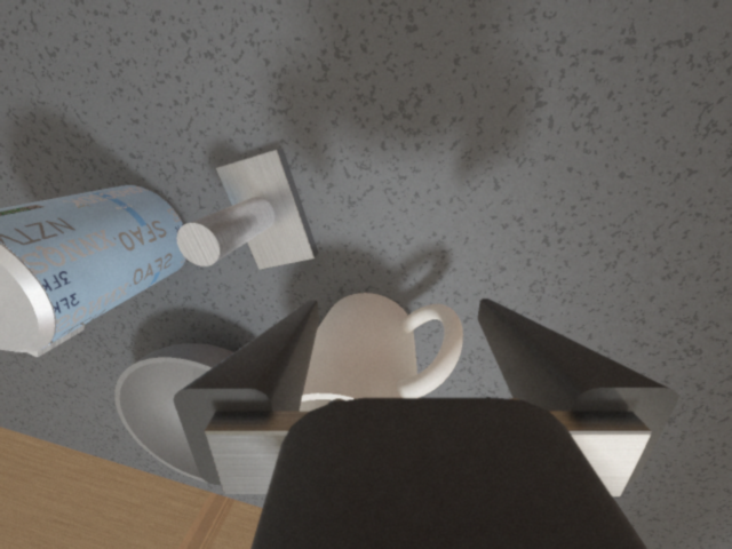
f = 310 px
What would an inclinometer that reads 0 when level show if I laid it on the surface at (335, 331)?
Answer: 87°.
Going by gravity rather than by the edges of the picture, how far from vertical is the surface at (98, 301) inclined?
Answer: 1°.
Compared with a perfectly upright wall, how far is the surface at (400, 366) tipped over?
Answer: 2°.
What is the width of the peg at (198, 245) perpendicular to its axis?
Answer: 2 cm.
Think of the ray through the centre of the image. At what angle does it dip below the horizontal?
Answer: 64°.
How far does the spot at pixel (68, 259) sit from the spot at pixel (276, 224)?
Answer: 11 cm.
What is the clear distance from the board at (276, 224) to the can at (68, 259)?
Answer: 5 cm.
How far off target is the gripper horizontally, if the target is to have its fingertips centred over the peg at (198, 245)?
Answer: 10 cm.
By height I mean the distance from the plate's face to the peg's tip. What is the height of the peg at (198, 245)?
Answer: 7 cm.
